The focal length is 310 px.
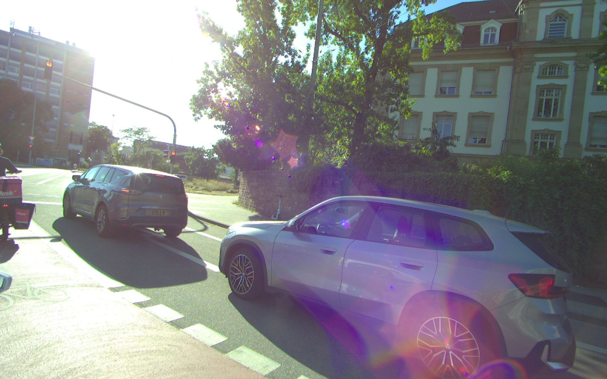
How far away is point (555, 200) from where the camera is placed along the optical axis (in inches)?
310

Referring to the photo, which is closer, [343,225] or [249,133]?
[343,225]

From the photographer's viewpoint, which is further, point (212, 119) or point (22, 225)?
point (212, 119)

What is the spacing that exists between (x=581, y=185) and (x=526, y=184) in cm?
111

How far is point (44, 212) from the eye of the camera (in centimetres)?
963

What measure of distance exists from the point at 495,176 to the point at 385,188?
327 cm

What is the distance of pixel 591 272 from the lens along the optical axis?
7.51 meters

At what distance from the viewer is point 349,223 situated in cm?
517

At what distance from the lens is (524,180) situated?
8345 mm

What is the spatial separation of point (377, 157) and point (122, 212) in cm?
853

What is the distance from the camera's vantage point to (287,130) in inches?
620

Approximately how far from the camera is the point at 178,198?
7.62m

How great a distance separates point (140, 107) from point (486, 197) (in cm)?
1820

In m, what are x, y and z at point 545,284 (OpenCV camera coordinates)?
(1.98, 0.68, 2.56)

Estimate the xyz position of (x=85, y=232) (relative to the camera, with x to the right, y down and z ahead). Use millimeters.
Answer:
(-5271, 799, 7503)

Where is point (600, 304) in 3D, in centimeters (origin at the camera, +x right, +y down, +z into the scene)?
(609, 211, 643)

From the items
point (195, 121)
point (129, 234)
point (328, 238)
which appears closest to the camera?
point (328, 238)

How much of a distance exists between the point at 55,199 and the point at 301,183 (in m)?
10.6

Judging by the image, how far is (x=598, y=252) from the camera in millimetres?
7629

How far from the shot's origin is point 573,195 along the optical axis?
7708 millimetres

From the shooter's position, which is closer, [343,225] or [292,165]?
[343,225]

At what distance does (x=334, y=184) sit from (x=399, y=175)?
2819 millimetres

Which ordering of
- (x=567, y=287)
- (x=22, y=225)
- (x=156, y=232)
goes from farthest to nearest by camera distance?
(x=156, y=232) > (x=22, y=225) > (x=567, y=287)
